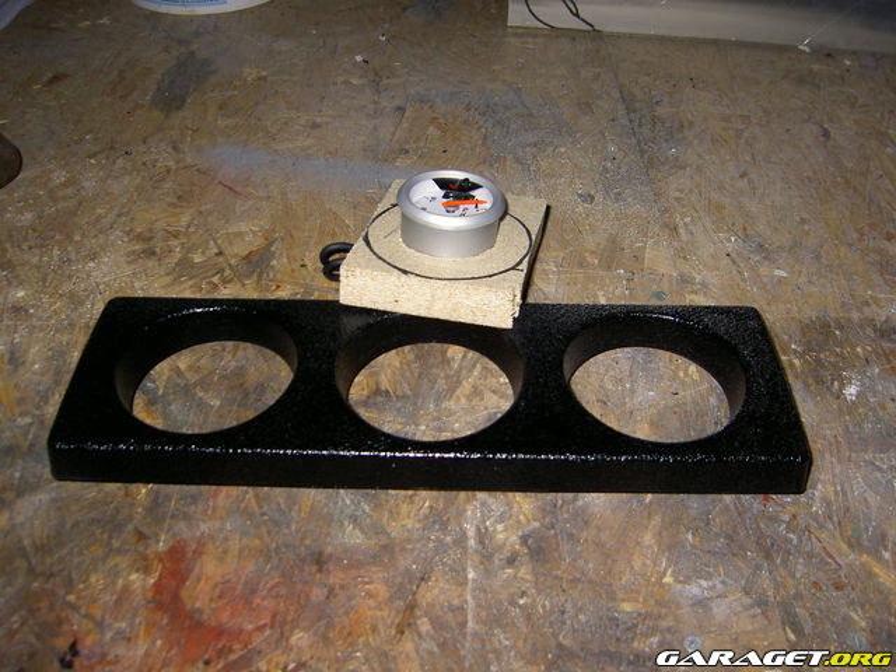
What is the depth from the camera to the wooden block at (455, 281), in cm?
50.8
